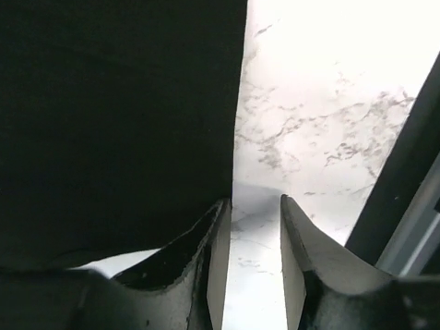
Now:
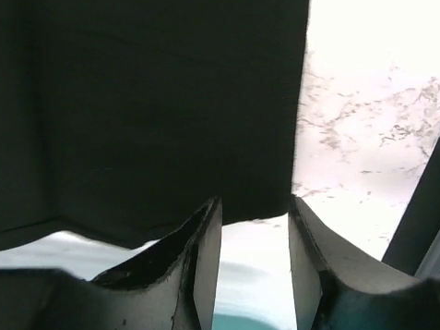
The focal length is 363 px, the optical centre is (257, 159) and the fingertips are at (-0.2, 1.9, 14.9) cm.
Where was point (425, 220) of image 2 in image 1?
[370, 242]
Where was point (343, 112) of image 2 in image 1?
[285, 127]
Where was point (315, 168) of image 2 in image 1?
[252, 190]
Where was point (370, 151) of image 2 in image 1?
[314, 171]
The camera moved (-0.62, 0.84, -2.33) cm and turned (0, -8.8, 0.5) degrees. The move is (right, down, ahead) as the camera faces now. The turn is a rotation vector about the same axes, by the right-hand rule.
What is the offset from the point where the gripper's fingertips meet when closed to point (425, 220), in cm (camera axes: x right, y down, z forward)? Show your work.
In image 1: (370, 242)
Lens distortion: small
With the camera's turn undone = (370, 242) rotated by (0, 8.8, -0.5) degrees = (436, 246)
Disparity in y = 246 - 220 = 26 px
Pixels from centre = 246 - 159 = 87 px
Depth = (focal length * move down - pixels from centre * move ahead) / disparity = (363 * 0.84 - 87 * (-2.33)) / 26 = (304.92 - (-202.71)) / 26 = 507.63 / 26 = 19.5 cm
Right of the camera = (x - centre x) * depth / focal length = (425 - 257) * 19.5 / 363 = 9.0 cm
Down from the camera = (y - centre y) * depth / focal length = (220 - 159) * 19.5 / 363 = 3.3 cm
Offset = (right, down, depth) - fingertips = (9.0, 3.3, 19.5) - (-0.2, 1.9, 14.9) = (9.2, 1.4, 4.6) cm
Would closing now pinch that exact spot? no
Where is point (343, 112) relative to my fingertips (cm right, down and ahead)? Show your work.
In image 1: (285, 127)
Lens distortion: small
With the camera's turn undone = (285, 127) rotated by (0, 8.8, -0.5) degrees = (342, 126)
Disparity in y = 126 - 112 = 14 px
Pixels from centre = 126 - 159 = -33 px
Depth = (focal length * move down - pixels from centre * move ahead) / disparity = (363 * 0.84 - (-33) * (-2.33)) / 14 = (304.92 - 76.89) / 14 = 228.03 / 14 = 16.3 cm
Right of the camera = (x - centre x) * depth / focal length = (343 - 257) * 16.3 / 363 = 3.9 cm
Down from the camera = (y - centre y) * depth / focal length = (112 - 159) * 16.3 / 363 = -2.1 cm
Offset = (right, down, depth) - fingertips = (3.9, -2.1, 16.3) - (-0.2, 1.9, 14.9) = (4.1, -4.0, 1.4) cm
Would closing now pinch that exact spot? no
